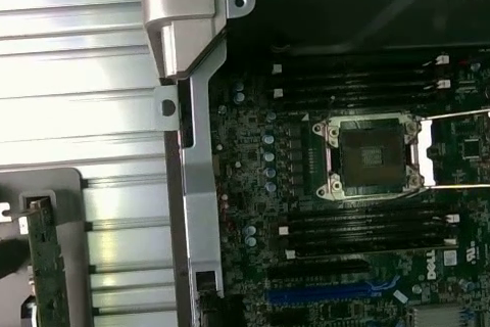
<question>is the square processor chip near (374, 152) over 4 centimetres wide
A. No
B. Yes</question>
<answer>B</answer>
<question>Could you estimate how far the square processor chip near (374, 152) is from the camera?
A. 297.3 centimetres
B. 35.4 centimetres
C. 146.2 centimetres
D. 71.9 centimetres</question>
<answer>B</answer>
